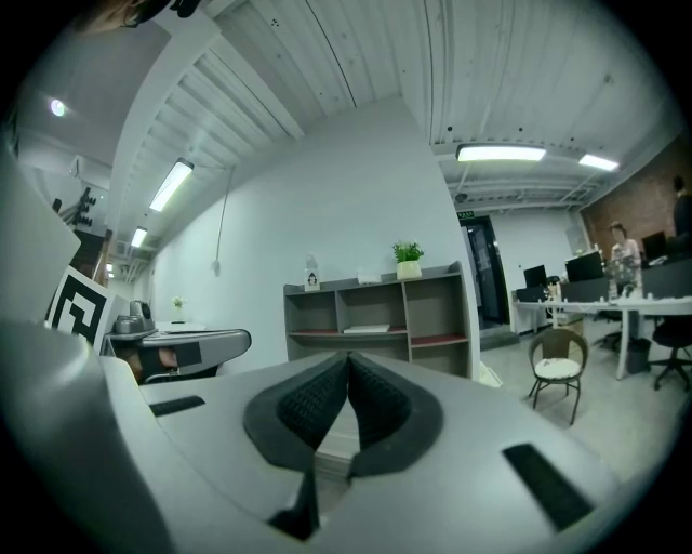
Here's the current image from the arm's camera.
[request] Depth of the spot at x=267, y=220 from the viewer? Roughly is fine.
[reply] 115 cm
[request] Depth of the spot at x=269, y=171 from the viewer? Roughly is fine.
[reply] 126 cm
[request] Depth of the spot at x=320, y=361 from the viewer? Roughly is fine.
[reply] 9 cm
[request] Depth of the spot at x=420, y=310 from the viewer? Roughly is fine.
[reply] 73 cm
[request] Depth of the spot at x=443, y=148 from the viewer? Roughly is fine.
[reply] 145 cm
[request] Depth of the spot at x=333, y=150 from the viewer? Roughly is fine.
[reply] 105 cm
